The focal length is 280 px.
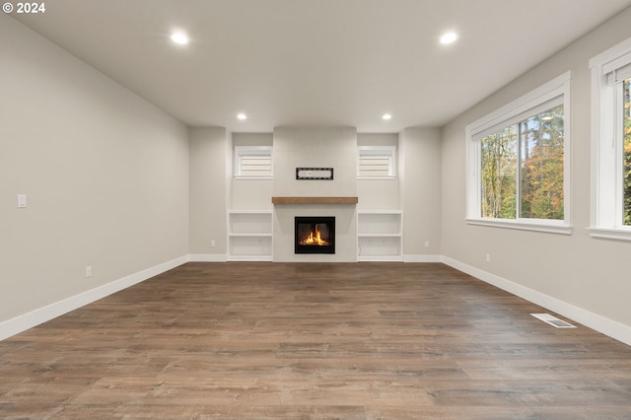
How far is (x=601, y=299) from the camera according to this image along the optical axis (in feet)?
7.81

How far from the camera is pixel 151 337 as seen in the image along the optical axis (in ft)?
7.44

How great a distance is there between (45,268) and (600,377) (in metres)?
4.43

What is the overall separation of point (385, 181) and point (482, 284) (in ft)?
9.00

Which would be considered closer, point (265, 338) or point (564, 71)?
point (265, 338)

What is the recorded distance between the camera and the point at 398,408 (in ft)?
4.81

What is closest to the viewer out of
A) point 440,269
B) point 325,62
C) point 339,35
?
point 339,35

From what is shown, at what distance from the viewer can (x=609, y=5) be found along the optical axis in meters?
2.19

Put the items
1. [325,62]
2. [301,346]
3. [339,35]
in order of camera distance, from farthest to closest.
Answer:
[325,62]
[339,35]
[301,346]

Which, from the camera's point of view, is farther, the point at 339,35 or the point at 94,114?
the point at 94,114

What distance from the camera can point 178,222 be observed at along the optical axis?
5.18 m

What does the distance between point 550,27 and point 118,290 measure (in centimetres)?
541

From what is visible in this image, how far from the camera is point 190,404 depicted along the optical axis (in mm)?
1485

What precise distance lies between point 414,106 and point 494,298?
294cm

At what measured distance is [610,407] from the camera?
57.9 inches

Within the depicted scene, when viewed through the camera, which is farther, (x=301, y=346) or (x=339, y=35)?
(x=339, y=35)

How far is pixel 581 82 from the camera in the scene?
8.59 ft

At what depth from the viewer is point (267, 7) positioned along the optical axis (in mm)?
2211

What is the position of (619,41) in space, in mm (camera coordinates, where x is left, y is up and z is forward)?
(-2495, 1379, 2279)

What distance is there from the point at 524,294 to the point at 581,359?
1.45 metres

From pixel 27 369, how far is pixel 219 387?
4.34 feet

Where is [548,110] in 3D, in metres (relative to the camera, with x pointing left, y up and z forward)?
(-2.61, 1.11, 3.11)

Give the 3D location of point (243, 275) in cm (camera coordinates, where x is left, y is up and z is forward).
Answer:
(117, -106, 447)
